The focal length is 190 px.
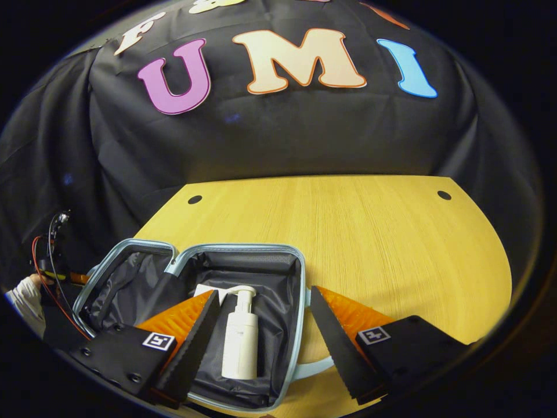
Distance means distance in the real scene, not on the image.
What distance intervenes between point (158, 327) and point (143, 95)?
2.770ft

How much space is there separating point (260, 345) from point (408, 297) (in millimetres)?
266

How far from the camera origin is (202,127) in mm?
563

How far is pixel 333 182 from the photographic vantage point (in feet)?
1.966

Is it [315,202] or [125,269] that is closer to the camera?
[125,269]

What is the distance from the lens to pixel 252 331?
7.97 inches

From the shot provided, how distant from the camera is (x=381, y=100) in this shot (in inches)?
18.19

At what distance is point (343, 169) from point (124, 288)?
0.768 meters

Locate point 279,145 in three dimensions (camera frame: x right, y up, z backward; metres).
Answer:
(0.006, 0.245, -0.602)

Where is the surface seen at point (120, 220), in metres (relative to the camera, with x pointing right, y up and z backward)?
(-0.875, -0.065, -0.765)

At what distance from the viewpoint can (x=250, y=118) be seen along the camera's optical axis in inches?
21.23

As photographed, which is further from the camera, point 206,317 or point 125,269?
point 125,269

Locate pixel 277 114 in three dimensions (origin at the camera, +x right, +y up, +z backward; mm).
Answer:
(4, 346, -533)

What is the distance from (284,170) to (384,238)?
17.13 inches

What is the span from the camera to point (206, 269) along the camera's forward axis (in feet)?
1.018

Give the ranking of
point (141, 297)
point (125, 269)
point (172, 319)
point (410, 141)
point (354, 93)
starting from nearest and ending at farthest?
point (172, 319), point (141, 297), point (125, 269), point (354, 93), point (410, 141)

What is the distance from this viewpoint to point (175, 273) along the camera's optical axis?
0.837 feet

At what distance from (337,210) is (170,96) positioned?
717 millimetres

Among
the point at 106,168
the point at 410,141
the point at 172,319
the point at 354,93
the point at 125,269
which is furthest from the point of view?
the point at 106,168

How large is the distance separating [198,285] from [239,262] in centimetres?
9.5

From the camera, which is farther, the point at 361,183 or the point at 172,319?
the point at 361,183

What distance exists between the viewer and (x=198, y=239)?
444 millimetres

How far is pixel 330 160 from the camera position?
62.6cm
